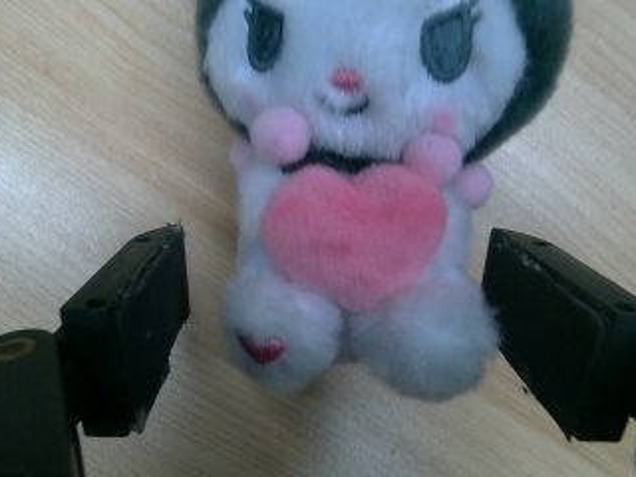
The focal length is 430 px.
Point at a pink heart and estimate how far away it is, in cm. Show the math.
Pixel: (354, 213)
Endpoints: (283, 187), (428, 262)
Size in the image = sqrt((428 - 283)^2 + (262 - 187)^2) = 163 px
Physical size: about 2.7 cm
Depth = focal length * physical size / size in the image = 430 * 2.7 / 163 = 7.1 cm
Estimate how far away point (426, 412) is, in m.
0.128
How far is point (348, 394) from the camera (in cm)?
12.6
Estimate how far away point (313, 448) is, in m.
0.126
